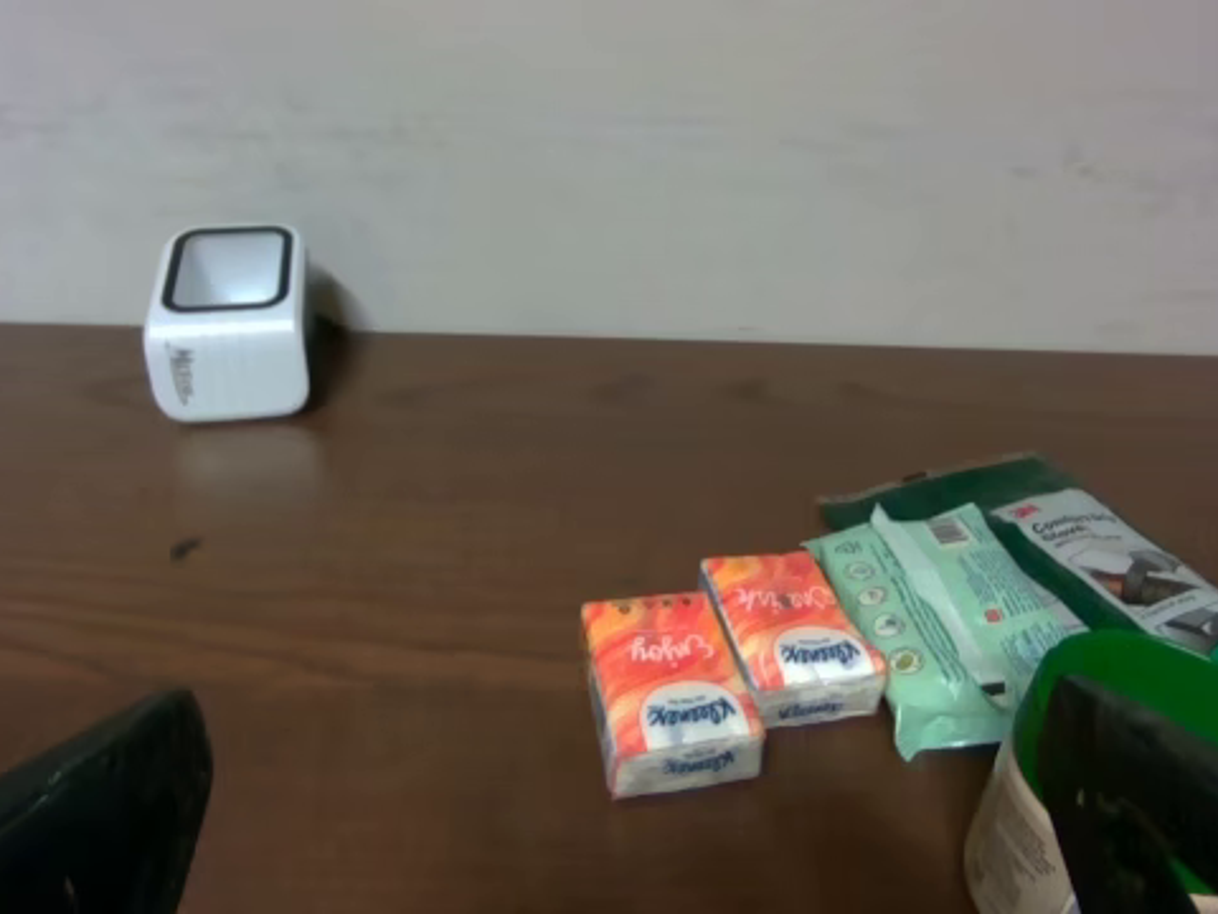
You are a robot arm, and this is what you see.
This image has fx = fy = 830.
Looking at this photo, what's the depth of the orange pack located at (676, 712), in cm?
28.0 cm, roughly.

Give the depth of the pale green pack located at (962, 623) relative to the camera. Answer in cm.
The pale green pack located at (962, 623) sits about 32.3 cm away.

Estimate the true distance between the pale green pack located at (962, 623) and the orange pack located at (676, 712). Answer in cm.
Somewhere around 12.6 cm.

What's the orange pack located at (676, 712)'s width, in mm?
Somewhere near 52 mm.

